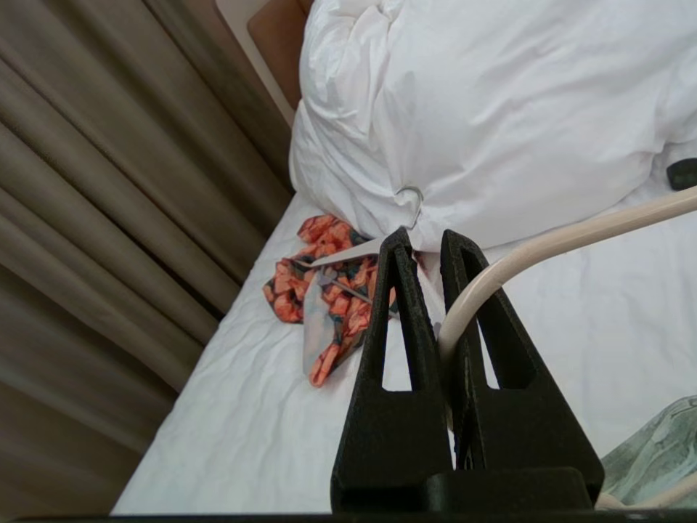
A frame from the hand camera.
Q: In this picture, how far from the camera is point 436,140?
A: 77 centimeters
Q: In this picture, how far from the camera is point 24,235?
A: 132 centimeters
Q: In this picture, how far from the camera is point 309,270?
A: 103 centimeters
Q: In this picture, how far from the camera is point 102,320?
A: 146 centimeters
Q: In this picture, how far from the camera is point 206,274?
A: 170 centimeters
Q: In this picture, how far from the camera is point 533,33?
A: 68 centimeters
